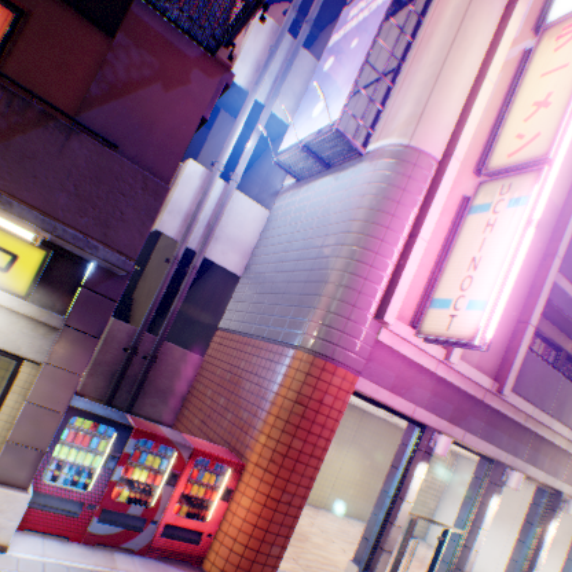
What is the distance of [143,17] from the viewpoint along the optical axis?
229 inches

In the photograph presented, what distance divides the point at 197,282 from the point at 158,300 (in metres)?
4.90

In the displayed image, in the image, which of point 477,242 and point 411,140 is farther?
point 411,140

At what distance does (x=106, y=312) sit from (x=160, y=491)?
331 cm

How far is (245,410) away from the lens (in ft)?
29.3

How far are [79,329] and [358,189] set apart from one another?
6204 millimetres

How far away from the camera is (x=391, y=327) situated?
8617 millimetres

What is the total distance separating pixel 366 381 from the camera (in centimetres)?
858

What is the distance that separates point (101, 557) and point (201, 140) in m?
19.2

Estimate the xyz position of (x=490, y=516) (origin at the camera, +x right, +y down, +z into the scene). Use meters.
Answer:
(5.08, 5.77, 10.59)

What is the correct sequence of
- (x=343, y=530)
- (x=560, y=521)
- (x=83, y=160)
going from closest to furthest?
1. (x=83, y=160)
2. (x=343, y=530)
3. (x=560, y=521)

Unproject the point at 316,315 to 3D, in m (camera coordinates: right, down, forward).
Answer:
(0.58, 0.62, 8.61)

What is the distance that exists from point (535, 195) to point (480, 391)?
14.3 feet

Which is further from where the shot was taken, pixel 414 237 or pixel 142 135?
pixel 414 237

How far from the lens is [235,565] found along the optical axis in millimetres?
7298

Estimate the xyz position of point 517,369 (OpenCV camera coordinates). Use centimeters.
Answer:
(532, 198, 1030)

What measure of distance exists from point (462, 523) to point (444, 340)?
19.6 feet

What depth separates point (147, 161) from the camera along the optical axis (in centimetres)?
581

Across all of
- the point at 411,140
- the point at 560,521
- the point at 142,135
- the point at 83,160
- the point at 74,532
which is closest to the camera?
the point at 83,160

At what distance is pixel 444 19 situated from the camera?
33.4ft

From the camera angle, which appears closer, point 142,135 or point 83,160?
point 83,160

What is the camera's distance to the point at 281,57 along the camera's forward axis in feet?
43.8

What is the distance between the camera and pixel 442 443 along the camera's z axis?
9.19 metres
